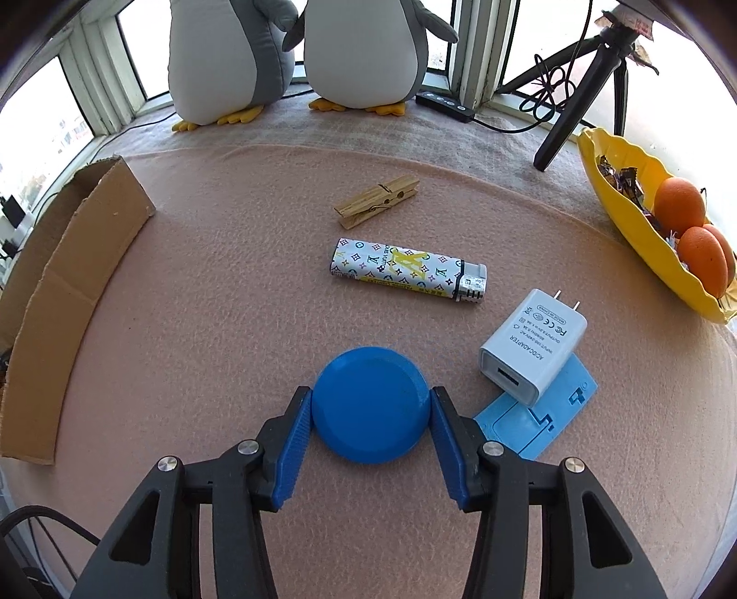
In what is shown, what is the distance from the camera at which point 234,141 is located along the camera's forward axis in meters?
0.226

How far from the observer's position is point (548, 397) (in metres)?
0.117

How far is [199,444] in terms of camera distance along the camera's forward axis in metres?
0.116

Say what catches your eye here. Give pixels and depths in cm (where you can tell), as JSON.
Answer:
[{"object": "blue round disc", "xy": [371, 410], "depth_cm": 10.8}, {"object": "patterned lighter", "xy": [406, 272], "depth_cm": 14.1}, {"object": "white charger plug", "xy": [535, 346], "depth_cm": 10.7}, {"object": "black tripod", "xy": [581, 92]}, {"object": "wooden clothespin", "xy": [378, 201], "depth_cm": 16.2}]

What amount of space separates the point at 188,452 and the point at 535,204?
276 mm

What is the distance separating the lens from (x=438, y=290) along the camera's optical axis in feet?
0.460

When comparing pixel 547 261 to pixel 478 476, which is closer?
pixel 478 476

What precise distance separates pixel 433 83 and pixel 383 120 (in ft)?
0.370

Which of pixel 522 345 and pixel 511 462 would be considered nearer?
pixel 511 462

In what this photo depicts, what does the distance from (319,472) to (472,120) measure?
331 mm

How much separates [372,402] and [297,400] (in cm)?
2.9

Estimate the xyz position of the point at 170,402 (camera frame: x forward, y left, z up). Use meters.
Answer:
(0.124, 0.110, -0.045)

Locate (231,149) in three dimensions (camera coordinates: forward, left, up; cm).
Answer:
(21.5, 13.4, 16.5)

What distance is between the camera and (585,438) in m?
0.112

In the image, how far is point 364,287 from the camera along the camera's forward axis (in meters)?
0.150

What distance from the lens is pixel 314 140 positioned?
0.216m

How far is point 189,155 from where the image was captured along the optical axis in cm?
22.3

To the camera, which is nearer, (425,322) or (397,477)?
(397,477)
